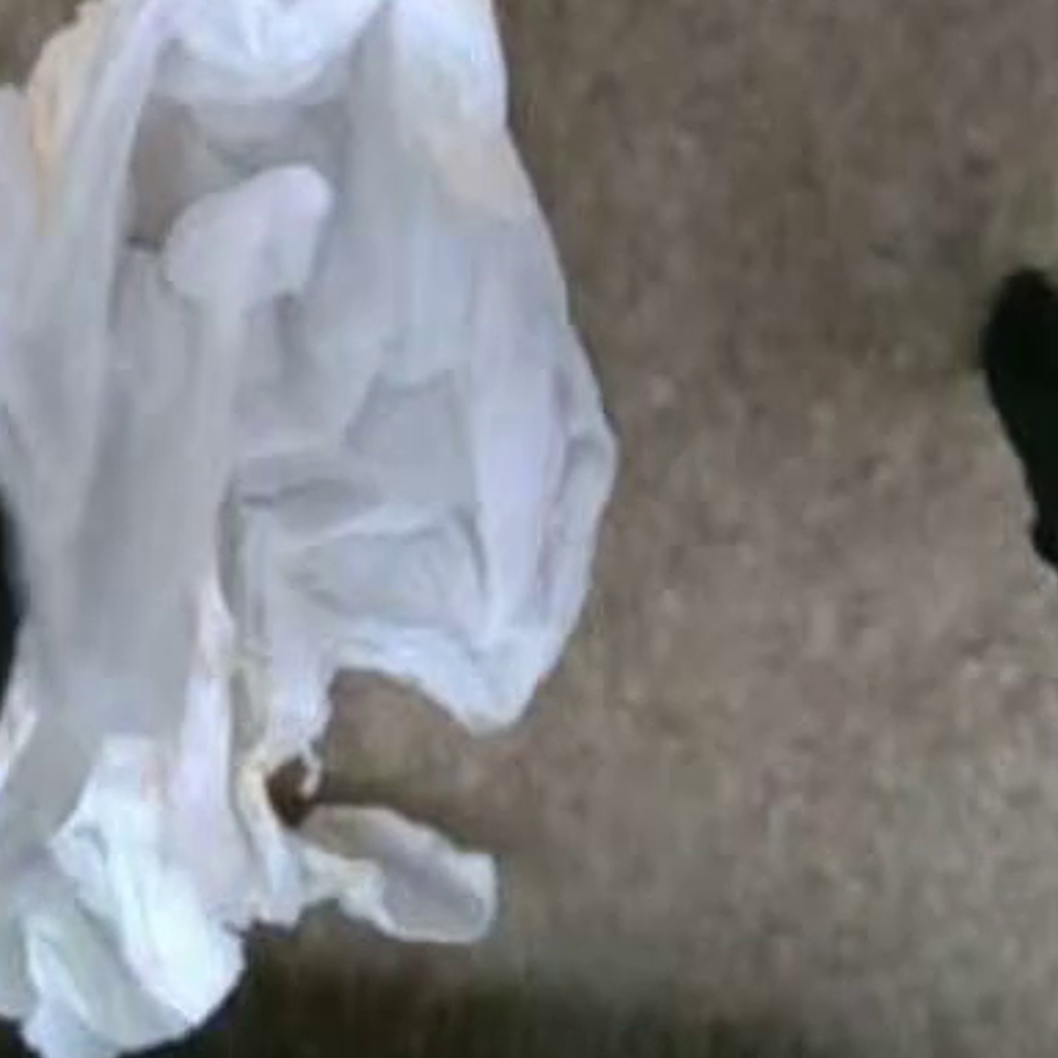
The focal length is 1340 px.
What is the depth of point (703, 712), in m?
0.147
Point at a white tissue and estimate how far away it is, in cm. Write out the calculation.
Location: (235, 274)
Edges: (11, 515), (613, 444)
Size in the image = sqrt((613 - 11)**2 + (515 - 444)**2) = 606 px
Real size ~ 5.6 cm
Distance = focal length * real size / size in the image = 1340 * 5.6 / 606 = 12.4 cm
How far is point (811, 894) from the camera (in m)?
0.159
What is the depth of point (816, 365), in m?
0.125
